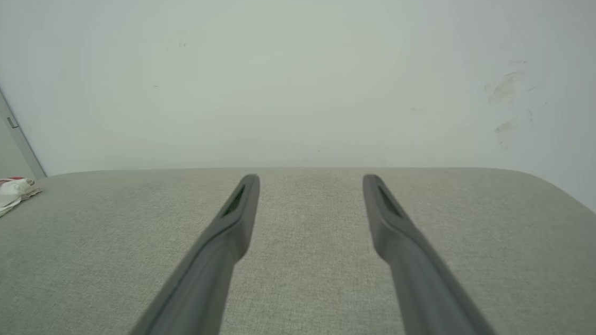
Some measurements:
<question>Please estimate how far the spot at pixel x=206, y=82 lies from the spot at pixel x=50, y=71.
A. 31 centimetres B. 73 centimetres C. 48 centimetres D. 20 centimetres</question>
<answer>C. 48 centimetres</answer>
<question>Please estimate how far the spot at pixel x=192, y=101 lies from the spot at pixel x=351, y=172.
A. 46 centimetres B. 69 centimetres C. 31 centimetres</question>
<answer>A. 46 centimetres</answer>
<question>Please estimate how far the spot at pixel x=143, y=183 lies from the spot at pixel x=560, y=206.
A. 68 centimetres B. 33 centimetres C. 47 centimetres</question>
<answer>A. 68 centimetres</answer>
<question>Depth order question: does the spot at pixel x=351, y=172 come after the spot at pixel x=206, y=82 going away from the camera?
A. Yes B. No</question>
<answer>B. No</answer>
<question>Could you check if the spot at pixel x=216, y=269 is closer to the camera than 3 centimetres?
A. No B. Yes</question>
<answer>A. No</answer>
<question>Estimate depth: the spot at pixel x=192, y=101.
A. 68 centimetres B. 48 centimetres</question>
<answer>A. 68 centimetres</answer>
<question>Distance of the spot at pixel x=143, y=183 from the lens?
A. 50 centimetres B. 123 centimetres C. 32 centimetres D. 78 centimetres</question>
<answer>A. 50 centimetres</answer>
